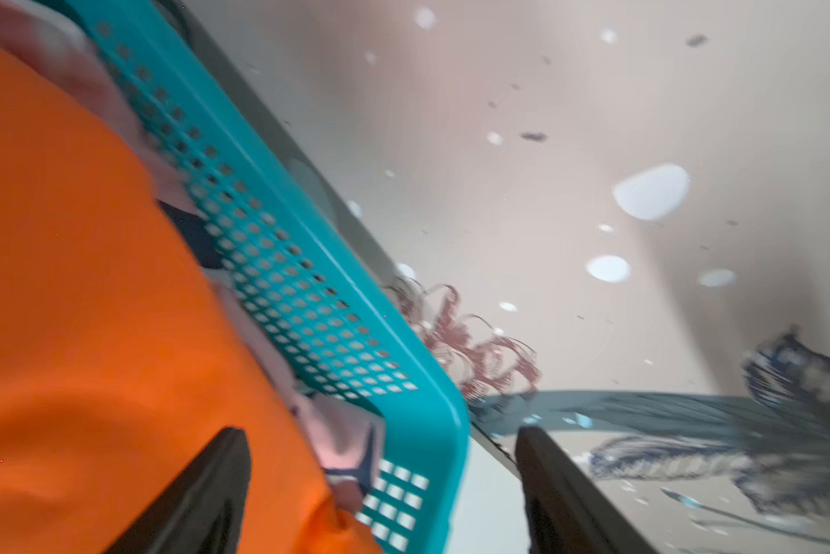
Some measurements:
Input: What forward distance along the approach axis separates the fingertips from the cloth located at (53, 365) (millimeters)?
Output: around 26 mm
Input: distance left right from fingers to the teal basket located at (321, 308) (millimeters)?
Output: left: 39 mm
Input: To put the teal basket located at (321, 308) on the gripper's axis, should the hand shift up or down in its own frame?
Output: down
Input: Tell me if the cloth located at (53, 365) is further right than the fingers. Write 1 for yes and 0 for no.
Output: 0
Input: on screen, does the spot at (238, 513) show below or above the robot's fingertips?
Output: below
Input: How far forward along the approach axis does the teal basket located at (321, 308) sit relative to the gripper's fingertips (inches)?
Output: around 5 in
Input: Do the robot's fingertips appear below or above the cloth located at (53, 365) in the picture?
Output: below
